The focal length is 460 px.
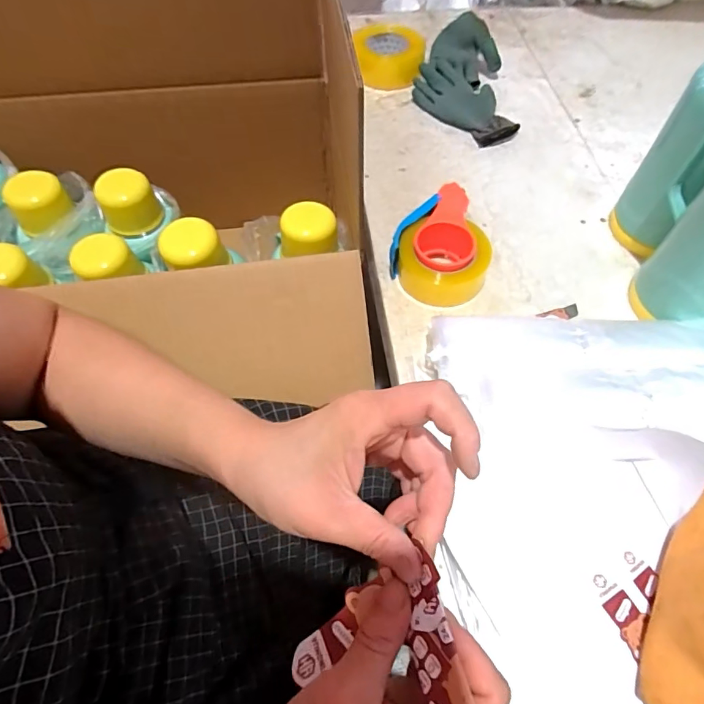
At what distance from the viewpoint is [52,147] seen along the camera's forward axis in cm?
90.3

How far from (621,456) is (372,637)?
0.340 m

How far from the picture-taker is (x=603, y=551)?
39.4 cm

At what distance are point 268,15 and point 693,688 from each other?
964 mm

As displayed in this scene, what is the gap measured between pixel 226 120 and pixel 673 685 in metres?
0.989

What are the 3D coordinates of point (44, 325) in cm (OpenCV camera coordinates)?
(-21.1, -1.6, 33.2)

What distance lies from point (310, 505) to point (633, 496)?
35.6 centimetres

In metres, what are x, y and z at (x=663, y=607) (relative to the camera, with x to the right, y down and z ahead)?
(0.256, 0.210, 0.350)

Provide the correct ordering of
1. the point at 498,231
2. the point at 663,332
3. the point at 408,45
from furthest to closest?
the point at 408,45
the point at 498,231
the point at 663,332

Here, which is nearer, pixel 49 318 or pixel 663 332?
pixel 49 318

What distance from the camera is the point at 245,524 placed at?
1.641ft

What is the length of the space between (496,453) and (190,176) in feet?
2.735

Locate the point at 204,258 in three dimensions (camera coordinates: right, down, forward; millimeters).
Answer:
(-195, -122, 636)

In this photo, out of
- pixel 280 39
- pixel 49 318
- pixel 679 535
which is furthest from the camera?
pixel 280 39

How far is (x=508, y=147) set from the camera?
783 millimetres

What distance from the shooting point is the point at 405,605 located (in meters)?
0.220

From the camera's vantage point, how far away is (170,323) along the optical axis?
60.1 cm

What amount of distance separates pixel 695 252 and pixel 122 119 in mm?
928

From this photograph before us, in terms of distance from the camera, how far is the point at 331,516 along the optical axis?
0.747 feet

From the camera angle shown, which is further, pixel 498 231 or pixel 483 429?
pixel 498 231

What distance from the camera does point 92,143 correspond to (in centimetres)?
90.1

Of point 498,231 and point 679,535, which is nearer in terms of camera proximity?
point 679,535

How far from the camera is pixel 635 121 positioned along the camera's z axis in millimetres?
807
